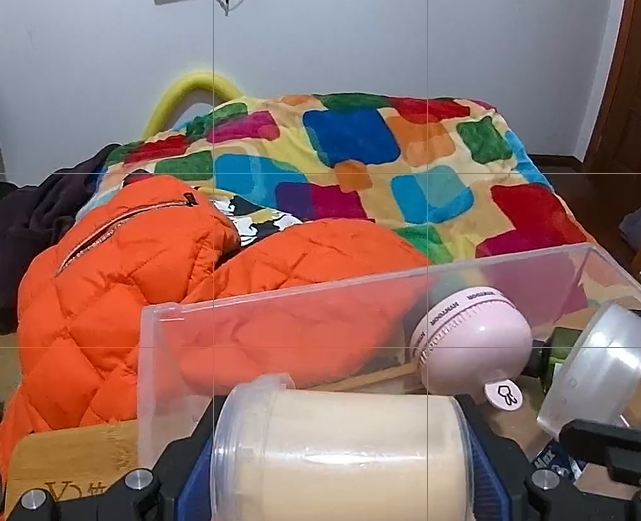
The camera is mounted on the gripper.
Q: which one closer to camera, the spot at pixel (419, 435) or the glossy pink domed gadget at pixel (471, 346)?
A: spot at pixel (419, 435)
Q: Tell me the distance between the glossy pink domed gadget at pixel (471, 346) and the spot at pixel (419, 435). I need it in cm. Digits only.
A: 8.5
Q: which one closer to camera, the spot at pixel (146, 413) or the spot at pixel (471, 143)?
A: spot at pixel (146, 413)
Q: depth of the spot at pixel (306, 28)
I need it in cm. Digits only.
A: 134.1
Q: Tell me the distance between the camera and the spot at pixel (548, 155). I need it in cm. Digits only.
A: 206.4
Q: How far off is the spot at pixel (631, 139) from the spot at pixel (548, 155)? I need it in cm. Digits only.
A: 57.1
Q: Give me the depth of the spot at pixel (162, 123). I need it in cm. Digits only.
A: 140.8
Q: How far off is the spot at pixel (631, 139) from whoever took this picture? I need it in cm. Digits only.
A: 159.1
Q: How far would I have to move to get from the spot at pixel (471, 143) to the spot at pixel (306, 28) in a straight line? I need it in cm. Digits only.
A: 102.7
